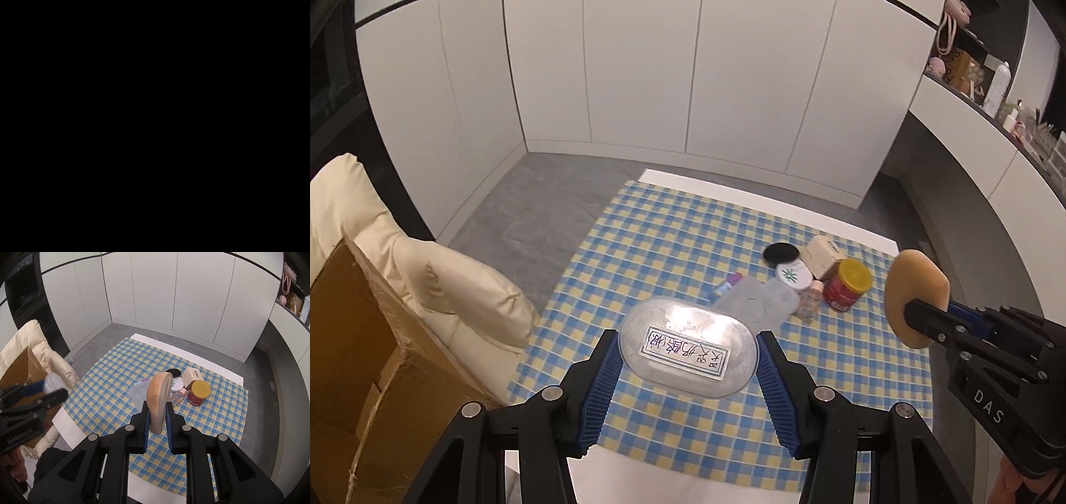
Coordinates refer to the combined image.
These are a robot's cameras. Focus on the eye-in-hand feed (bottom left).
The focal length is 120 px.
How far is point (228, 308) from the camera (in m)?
0.777
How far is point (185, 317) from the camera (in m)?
1.063
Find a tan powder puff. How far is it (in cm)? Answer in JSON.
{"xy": [159, 401], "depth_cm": 9.7}
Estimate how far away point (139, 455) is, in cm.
25.4
